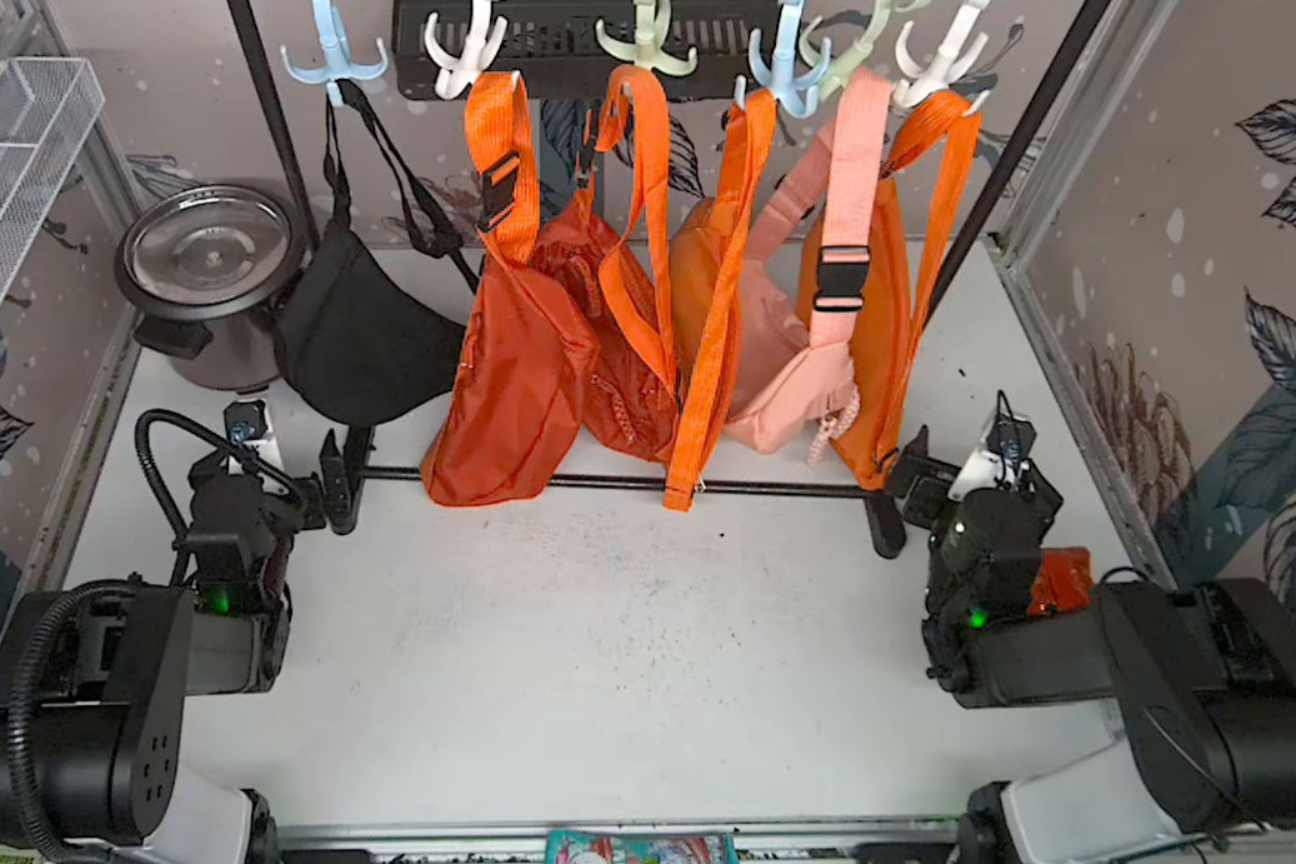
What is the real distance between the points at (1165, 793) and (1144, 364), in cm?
67.0
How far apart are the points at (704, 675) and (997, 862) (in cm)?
27.6
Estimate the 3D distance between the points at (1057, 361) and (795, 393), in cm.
52.7
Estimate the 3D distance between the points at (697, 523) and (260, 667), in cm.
48.1
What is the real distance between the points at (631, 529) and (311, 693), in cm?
36.0
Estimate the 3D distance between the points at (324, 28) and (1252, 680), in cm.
72.2
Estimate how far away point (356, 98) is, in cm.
72.6
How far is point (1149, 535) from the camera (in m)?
1.007
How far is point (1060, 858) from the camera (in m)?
0.607
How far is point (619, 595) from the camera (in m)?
0.922
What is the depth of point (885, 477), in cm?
87.3
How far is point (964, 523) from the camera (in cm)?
71.3
